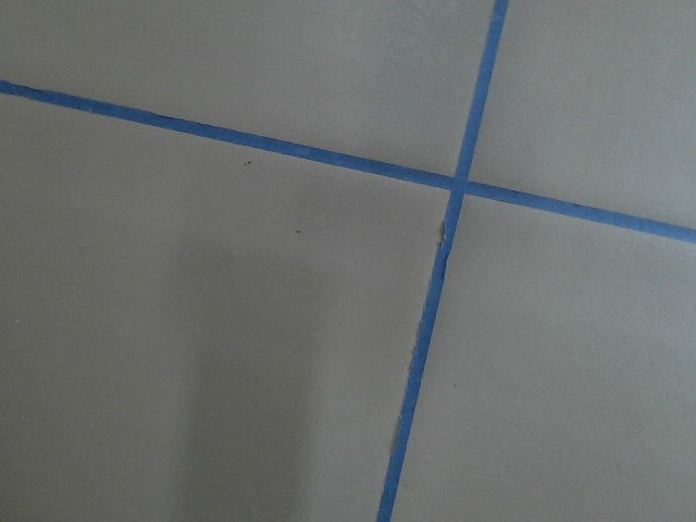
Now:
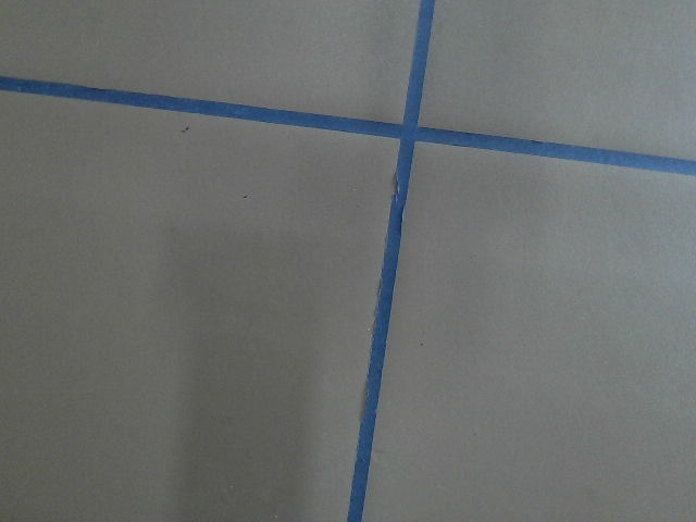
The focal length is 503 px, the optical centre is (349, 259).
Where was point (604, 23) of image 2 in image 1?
[648, 101]
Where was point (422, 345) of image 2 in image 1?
[455, 387]
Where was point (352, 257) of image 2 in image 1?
[396, 297]
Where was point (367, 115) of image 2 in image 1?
[421, 165]
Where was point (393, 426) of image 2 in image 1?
[421, 462]
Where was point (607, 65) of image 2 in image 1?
[649, 140]
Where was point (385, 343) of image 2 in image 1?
[420, 381]
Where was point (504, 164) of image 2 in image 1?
[546, 223]
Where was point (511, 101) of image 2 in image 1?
[557, 165]
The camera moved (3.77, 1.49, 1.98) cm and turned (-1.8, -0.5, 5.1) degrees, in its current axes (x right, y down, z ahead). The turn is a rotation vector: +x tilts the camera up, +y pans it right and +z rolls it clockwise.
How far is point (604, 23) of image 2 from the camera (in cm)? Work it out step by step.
Match in image 1: (648, 101)
Lens distortion: small
Without the rotation = (648, 101) rotated by (1.8, 0.5, -5.1) degrees = (641, 56)
Disparity in x = 641 - 604 = 37 px
Pixels from centre = 641 - 349 = 292 px
Depth = (focal length * move right - pixels from centre * move ahead) / disparity = (503 * 3.77 - 292 * 1.98) / 37 = (1896.31 - 578.16) / 37 = 1318.15 / 37 = 35.6 cm
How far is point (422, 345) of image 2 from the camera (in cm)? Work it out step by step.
Match in image 1: (455, 387)
Lens distortion: small
Without the rotation = (455, 387) rotated by (1.8, 0.5, -5.1) degrees = (469, 361)
Disparity in x = 469 - 422 = 47 px
Pixels from centre = 469 - 349 = 120 px
Depth = (focal length * move right - pixels from centre * move ahead) / disparity = (503 * 3.77 - 120 * 1.98) / 47 = (1896.31 - 237.6) / 47 = 1658.71 / 47 = 35.3 cm
